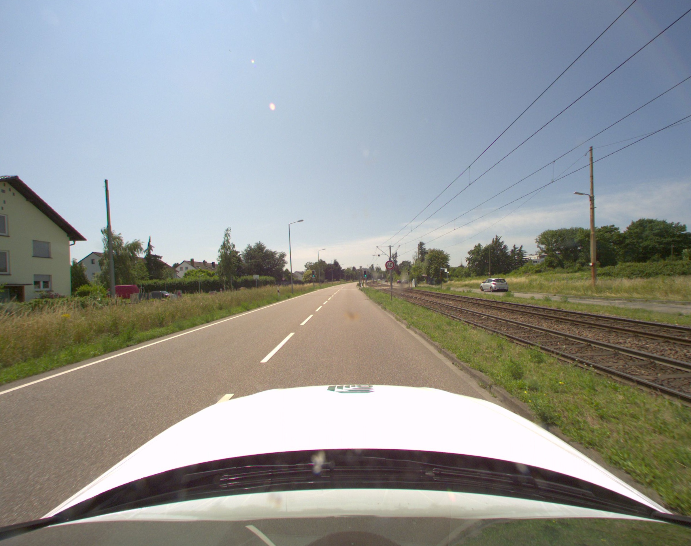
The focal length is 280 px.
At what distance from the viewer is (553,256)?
79.7m

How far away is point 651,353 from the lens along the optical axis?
5.57 meters

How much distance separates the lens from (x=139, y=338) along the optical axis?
7.67 meters

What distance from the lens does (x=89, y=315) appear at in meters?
8.27

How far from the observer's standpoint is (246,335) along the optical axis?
312 inches

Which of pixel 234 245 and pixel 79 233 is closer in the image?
pixel 79 233

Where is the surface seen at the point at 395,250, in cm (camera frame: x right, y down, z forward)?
(847, -370, 4727)

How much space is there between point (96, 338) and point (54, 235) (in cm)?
2457

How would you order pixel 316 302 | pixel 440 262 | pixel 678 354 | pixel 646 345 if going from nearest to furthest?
pixel 678 354 < pixel 646 345 < pixel 316 302 < pixel 440 262

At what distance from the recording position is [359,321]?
10.1 metres

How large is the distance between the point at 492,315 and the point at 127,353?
12437 mm

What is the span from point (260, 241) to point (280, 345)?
71.8 meters

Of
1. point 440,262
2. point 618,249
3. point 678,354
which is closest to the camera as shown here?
point 678,354

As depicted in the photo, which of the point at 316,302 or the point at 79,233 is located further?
the point at 79,233

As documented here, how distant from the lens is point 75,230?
2515 centimetres

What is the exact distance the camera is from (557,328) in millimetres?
8873

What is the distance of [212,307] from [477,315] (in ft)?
42.7

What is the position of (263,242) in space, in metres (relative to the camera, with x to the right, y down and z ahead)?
(-21.68, -7.90, 74.21)

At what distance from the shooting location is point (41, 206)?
2270 cm

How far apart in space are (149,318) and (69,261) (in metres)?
23.4

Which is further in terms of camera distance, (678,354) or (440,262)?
(440,262)

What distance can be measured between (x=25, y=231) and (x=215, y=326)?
24.2 metres

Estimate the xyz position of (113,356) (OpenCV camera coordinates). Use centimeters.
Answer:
(-501, 178, 599)
